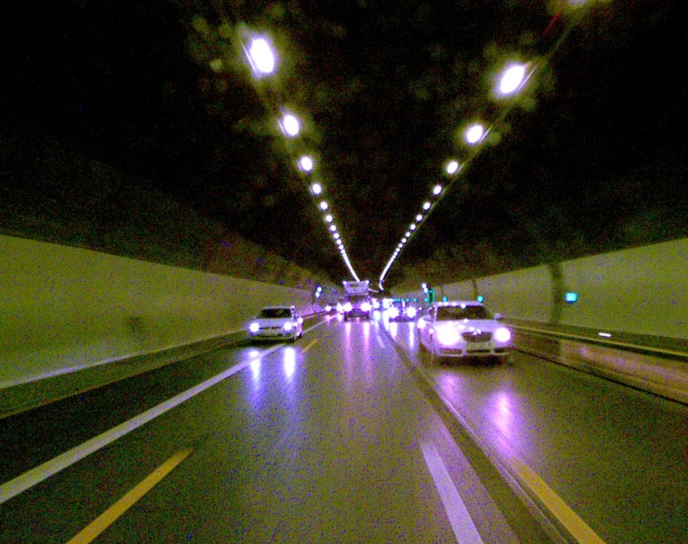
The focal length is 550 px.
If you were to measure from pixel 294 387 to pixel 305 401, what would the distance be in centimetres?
158

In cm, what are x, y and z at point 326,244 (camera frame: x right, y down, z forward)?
(-149, -249, 5117)

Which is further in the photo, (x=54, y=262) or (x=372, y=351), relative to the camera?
(x=372, y=351)

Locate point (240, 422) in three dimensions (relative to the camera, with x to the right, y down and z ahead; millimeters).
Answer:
(-1450, 2141, 7675)

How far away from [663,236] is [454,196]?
14.8 m

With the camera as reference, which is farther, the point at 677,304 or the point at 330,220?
the point at 330,220

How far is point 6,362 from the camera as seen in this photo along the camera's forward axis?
10.9m

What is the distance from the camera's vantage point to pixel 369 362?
46.9 ft

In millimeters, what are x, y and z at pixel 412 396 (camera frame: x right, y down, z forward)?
(1164, 2093, 9033)

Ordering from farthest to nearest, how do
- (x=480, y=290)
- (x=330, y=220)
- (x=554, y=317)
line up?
(x=480, y=290) > (x=330, y=220) > (x=554, y=317)

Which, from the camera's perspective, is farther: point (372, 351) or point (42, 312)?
point (372, 351)

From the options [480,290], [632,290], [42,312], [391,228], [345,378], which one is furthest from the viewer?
[391,228]

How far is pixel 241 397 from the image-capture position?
967 centimetres

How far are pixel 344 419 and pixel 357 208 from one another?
104 feet

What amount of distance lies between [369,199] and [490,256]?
945cm

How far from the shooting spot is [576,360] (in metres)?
10.7

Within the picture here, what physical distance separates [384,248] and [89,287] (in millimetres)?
57494

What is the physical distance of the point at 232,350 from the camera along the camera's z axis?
771 inches

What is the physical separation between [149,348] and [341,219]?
24.8m

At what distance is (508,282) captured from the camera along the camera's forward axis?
36.1 meters

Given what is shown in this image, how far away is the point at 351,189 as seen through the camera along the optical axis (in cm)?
3113

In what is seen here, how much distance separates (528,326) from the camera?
26494 mm

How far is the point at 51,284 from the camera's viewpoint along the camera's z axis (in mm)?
12700
